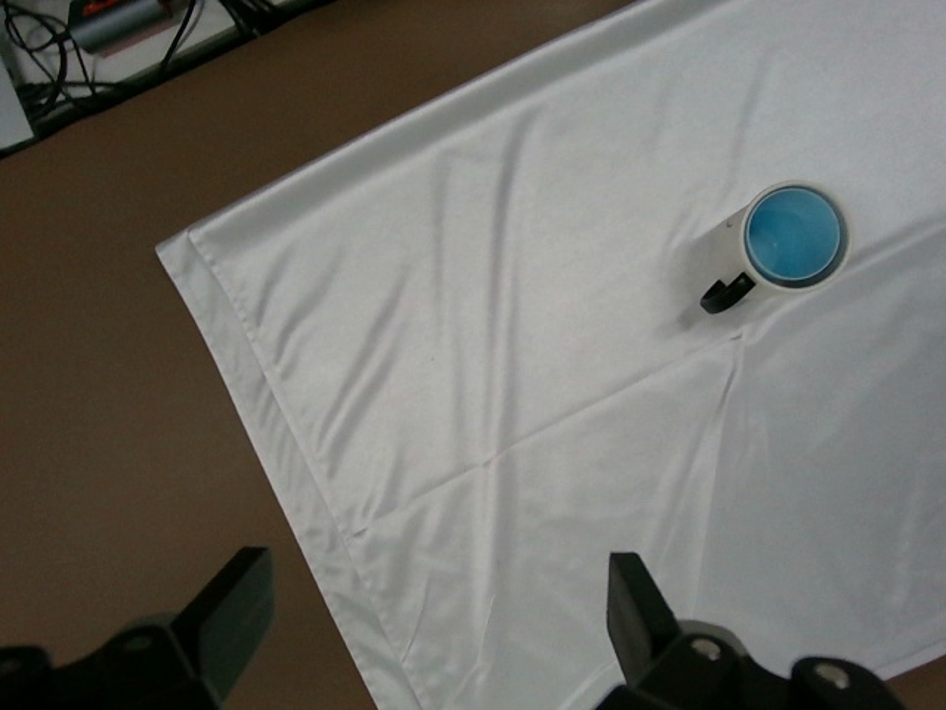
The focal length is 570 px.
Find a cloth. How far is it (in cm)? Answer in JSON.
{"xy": [488, 391], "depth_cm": 56.8}
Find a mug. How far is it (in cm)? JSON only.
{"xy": [787, 243], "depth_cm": 49.2}
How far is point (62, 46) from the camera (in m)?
0.587
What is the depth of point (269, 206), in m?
0.570
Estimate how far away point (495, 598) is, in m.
0.567
